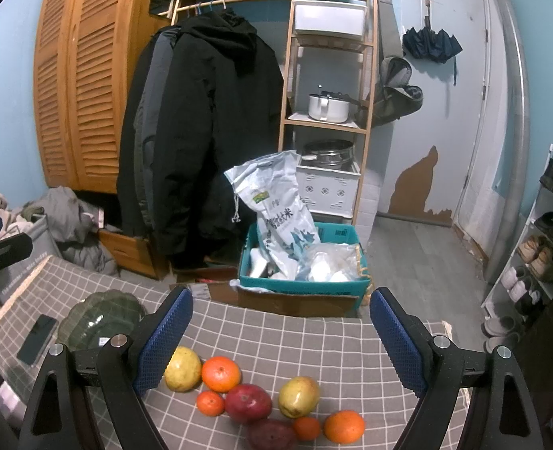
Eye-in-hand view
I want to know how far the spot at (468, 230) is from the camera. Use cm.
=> 142.7 centimeters
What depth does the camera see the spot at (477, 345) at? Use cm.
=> 72.4 centimeters
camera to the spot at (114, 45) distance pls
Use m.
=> 0.532 meters
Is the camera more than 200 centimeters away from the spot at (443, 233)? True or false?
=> False
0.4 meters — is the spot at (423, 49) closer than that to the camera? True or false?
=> False
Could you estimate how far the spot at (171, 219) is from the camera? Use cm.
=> 68.5 centimeters
